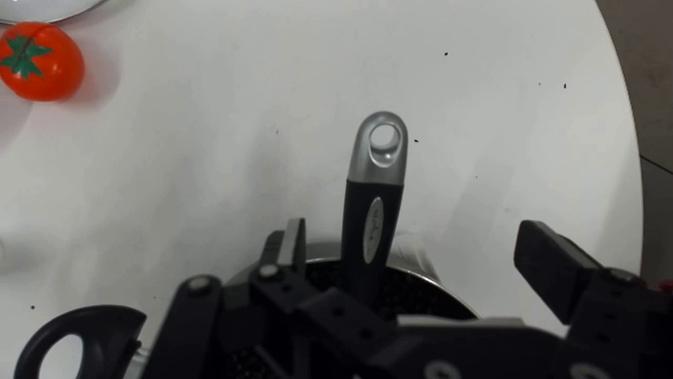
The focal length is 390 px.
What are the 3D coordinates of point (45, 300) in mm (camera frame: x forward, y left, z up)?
(334, 251, -96)

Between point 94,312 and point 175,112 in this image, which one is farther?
point 175,112

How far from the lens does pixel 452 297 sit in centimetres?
24.9

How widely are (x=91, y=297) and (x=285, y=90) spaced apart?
0.246 metres

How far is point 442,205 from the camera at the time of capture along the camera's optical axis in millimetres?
351

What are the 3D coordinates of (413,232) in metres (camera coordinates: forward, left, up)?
(0.349, -0.070, -0.039)

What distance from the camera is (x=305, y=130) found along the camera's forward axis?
34.4 centimetres

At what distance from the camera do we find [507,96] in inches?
13.83

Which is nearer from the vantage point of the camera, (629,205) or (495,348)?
(495,348)

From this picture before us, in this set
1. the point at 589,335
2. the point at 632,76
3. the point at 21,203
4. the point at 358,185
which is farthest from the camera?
the point at 632,76

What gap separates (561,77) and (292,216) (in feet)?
0.905

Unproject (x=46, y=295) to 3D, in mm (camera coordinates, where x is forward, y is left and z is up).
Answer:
(334, 250, -92)

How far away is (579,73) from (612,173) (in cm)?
9.6

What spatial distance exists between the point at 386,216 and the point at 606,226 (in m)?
0.276

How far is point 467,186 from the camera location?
1.152 ft

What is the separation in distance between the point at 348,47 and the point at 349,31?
0.014 metres

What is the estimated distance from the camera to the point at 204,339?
0.291 ft

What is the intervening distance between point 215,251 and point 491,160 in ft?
0.857

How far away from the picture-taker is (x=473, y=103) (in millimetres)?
350

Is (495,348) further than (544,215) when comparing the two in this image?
No

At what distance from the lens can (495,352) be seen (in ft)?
0.292

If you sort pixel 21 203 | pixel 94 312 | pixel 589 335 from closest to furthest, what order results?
pixel 589 335
pixel 94 312
pixel 21 203

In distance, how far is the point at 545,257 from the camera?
13.9 centimetres
